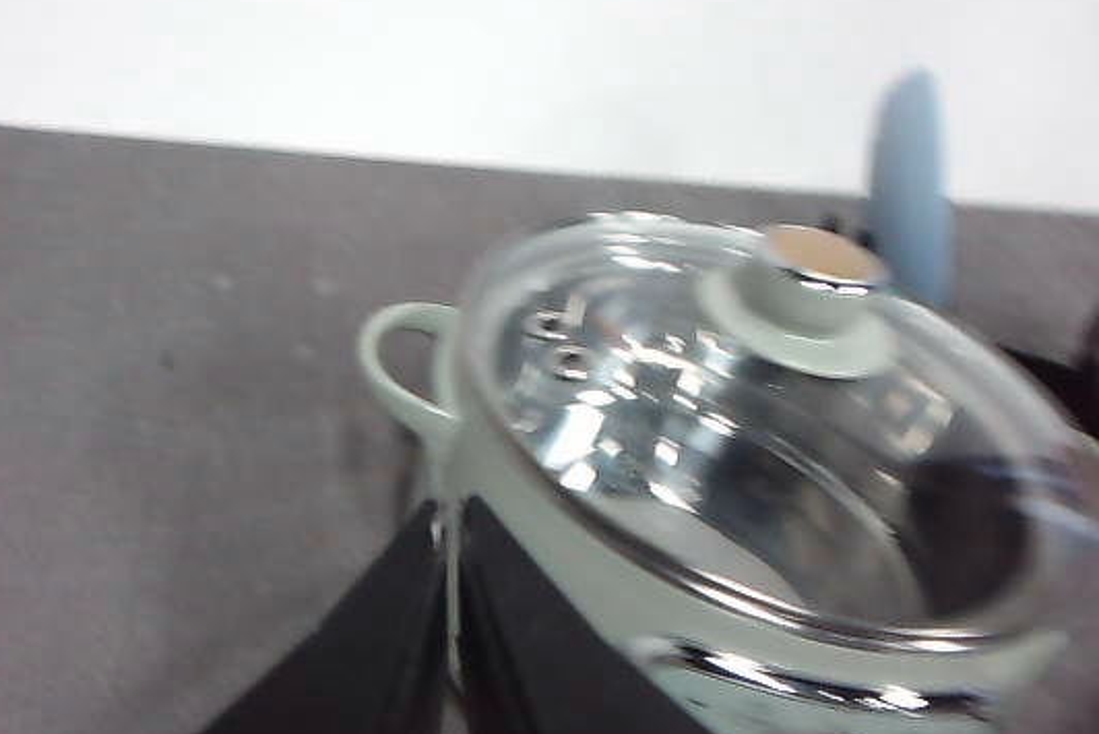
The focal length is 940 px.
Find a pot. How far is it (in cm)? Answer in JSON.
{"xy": [798, 495], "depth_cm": 45.5}
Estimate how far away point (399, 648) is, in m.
0.07
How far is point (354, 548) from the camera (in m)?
0.44
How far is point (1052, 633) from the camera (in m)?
0.28
